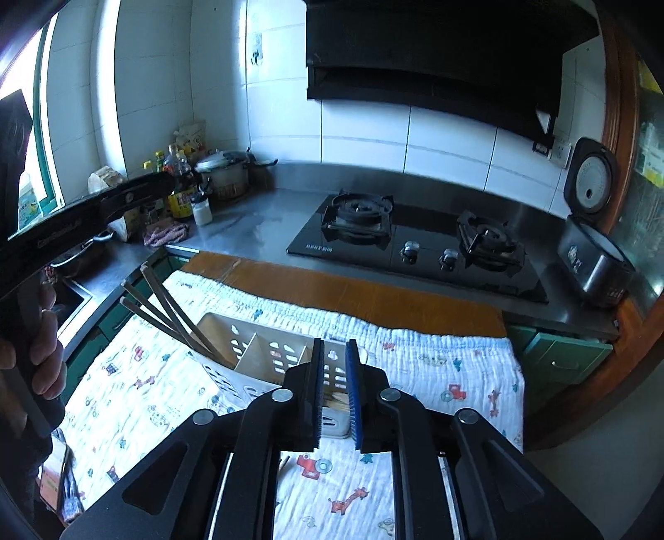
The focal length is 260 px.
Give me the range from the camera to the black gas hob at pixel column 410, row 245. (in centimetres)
65cm
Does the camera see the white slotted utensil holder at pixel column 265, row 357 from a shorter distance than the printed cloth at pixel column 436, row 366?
Yes
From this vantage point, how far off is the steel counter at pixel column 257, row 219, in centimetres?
82cm
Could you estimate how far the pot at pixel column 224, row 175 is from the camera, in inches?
34in
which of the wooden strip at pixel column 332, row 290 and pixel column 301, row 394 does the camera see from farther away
The wooden strip at pixel column 332, row 290
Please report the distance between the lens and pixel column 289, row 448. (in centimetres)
6cm
